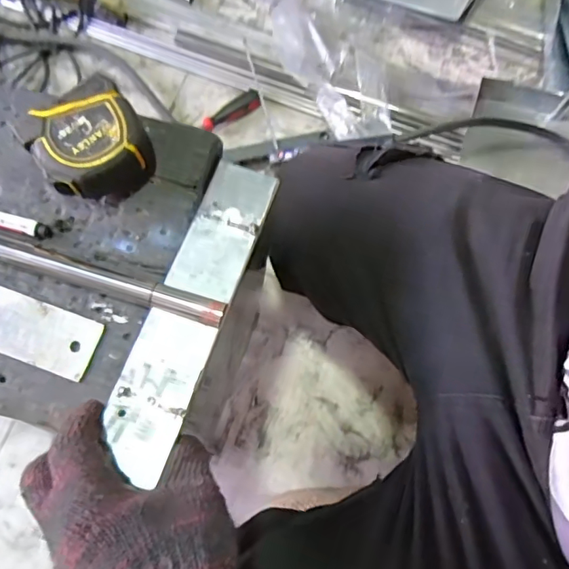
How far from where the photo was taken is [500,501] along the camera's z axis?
0.358m

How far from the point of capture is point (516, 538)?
1.130 feet

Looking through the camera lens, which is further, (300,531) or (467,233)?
(467,233)

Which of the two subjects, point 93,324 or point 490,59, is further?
point 490,59

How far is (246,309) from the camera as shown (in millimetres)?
759

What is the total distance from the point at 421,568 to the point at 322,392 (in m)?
0.404

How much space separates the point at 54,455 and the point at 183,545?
0.093m

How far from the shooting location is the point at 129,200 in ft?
1.291

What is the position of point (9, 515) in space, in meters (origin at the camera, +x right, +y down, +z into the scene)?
(-0.381, 0.321, 0.707)

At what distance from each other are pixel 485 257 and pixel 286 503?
440mm

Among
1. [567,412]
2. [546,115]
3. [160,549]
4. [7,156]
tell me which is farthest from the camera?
[546,115]

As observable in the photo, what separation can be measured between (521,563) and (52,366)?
344mm

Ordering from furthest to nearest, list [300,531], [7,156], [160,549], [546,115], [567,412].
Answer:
[546,115] > [7,156] > [300,531] > [567,412] > [160,549]

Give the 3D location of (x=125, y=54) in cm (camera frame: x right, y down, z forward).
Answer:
(-27.9, -40.4, 89.4)

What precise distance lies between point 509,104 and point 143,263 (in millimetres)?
701

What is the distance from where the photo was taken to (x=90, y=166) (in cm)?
35.5

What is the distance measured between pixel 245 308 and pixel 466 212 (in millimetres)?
397

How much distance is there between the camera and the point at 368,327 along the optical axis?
492 millimetres

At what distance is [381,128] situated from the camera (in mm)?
837

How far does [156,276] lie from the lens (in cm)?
38.1

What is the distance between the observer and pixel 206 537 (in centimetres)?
26.5

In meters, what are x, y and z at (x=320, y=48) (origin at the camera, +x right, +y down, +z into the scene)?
(0.060, -0.399, 0.863)

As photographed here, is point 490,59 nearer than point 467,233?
No
